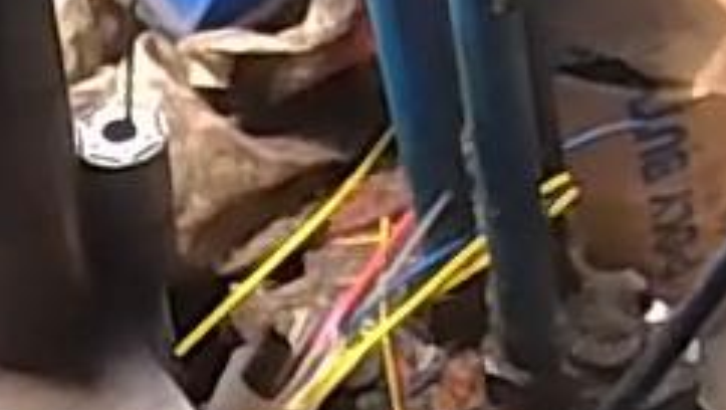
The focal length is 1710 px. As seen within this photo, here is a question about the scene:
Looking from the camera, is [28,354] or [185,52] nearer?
[28,354]

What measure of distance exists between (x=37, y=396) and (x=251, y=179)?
210 millimetres

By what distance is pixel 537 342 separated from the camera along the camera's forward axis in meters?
0.731

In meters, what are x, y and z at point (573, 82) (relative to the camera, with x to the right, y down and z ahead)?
(0.141, -0.082, 1.176)

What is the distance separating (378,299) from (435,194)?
5.6 centimetres

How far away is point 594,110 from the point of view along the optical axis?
3.871ft

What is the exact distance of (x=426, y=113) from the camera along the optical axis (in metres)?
0.709

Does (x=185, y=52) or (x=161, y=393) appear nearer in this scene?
(x=161, y=393)

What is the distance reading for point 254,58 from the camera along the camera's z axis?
2.848 ft

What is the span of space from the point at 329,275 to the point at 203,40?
13.9 cm

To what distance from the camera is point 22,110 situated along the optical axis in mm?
597

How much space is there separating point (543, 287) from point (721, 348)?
58.5cm

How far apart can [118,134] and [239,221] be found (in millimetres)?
182

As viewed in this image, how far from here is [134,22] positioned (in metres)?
0.916

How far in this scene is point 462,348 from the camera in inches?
30.80

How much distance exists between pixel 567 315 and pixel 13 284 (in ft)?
0.896

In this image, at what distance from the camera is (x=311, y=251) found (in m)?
0.850

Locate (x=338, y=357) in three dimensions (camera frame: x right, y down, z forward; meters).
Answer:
(-0.011, 0.067, 0.753)

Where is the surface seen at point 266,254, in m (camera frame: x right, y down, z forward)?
(-0.048, 0.025, 0.850)

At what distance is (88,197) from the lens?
2.188 feet
